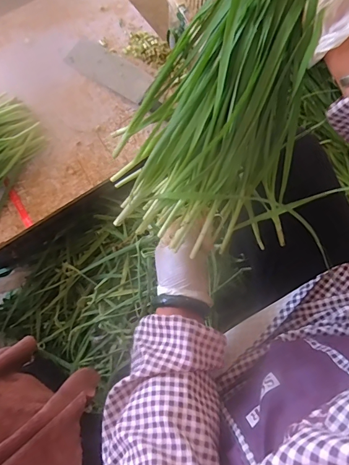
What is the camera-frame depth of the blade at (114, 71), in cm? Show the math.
Edges: (71, 48), (146, 91)
Real span across the line of sight ≈ 16.3 cm
Apparent span = sqrt((146 - 71)^2 + (91 - 48)^2) = 86 px
Focal length ≈ 370 px
Depth = focal length * real span / apparent span = 370 * 16.3 / 86 = 70.1 cm
